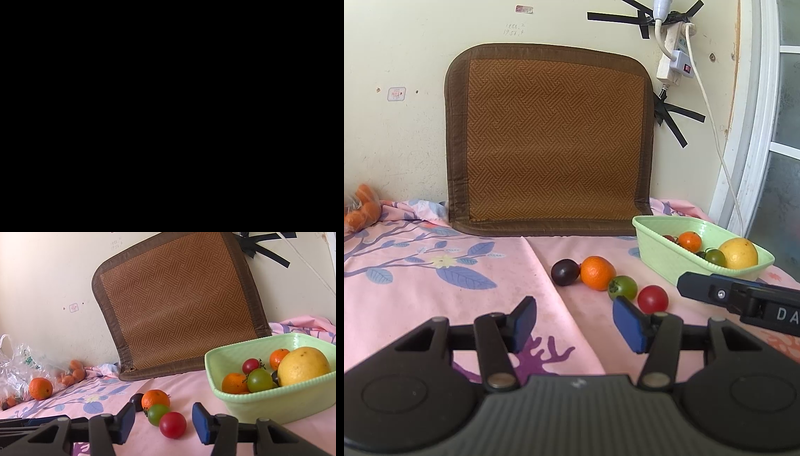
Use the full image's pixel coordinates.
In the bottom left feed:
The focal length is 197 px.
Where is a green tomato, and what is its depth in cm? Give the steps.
Position in the image: (157, 414)
Opposite edges: (149, 422), (163, 405)
Apparent size = sqrt((163 - 149)**2 + (422 - 405)**2) = 22 px
True size ~ 2.7 cm
Depth = focal length * true size / apparent size = 197 * 2.7 / 22 = 24.2 cm
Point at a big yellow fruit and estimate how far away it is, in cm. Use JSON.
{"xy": [303, 365], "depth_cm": 15.3}
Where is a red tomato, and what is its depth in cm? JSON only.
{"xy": [172, 424], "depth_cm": 19.9}
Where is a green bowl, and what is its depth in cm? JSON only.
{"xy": [286, 402], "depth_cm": 14.9}
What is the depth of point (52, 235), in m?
0.465
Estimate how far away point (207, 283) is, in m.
0.414
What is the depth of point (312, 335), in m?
0.359
